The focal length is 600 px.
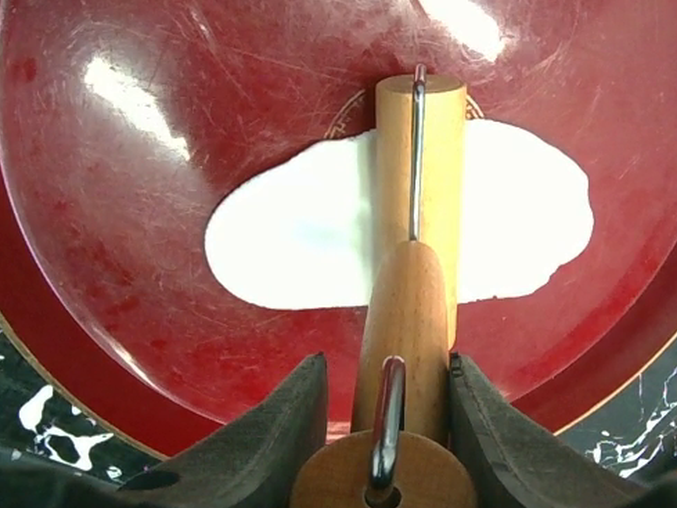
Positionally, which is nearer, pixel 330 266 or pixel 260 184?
pixel 260 184

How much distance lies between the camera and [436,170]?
198 mm

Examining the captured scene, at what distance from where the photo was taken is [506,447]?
0.278 feet

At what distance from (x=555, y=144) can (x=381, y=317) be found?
0.130 meters

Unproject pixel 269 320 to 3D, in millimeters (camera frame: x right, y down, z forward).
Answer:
(-28, 28, 253)

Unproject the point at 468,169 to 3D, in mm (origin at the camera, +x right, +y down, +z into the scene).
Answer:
(51, -33, 233)

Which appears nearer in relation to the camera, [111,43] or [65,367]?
[111,43]

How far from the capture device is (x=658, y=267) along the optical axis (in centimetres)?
27.5

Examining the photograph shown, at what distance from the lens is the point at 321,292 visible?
0.248 m

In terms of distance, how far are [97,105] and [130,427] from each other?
12.0 cm

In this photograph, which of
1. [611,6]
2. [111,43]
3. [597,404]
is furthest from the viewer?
[597,404]

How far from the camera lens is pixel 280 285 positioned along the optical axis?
243 mm

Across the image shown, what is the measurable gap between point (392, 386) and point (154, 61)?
14.6 cm

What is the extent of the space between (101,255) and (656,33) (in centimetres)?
22.6

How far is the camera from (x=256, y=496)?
7.3 centimetres

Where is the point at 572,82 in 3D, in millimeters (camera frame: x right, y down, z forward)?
(91, -66, 229)

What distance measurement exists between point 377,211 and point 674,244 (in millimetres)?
156

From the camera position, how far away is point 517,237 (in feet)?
0.807

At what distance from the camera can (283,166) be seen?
22.2 cm

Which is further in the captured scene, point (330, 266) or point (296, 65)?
point (330, 266)

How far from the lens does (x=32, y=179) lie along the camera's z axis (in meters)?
0.212

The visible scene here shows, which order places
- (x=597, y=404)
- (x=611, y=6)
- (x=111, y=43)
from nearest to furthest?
(x=111, y=43)
(x=611, y=6)
(x=597, y=404)

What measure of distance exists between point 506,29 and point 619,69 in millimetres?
52
